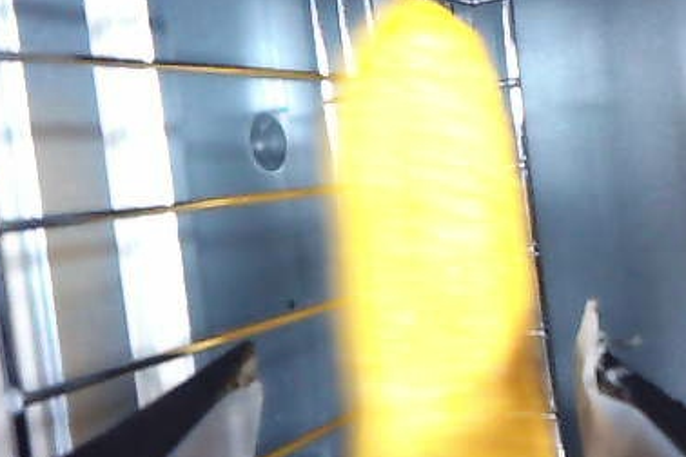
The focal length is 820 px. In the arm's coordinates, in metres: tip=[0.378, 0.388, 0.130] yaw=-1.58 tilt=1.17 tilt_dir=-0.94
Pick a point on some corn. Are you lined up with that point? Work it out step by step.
Corn: pixel (440, 318)
Spot straight below the gripper: (6, 364)
Offset right in the picture ≈ 0.030 m
Offset up in the picture ≈ 0.010 m
Picture right, in the arm's axes = (cos(yaw), sin(yaw)) = (cos(-1.58), sin(-1.58)) = (-0.009, -1.000)
Picture up, in the arm's axes = (-sin(yaw), cos(yaw)) = (1.000, -0.009)
Move = offset right * picture right + offset up * picture up = 0.030 * (-0.009, -1.000) + 0.010 * (1.000, -0.009) = (0.010, -0.030) m
Goal = tip + move = (0.378, 0.388) + (0.010, -0.030) = (0.388, 0.358) m
Length of the move = sqrt(0.010^2 + (-0.030)^2) = 0.032 m
Lined up (within 0.02 m)? 0.032 >= 0.02, so no
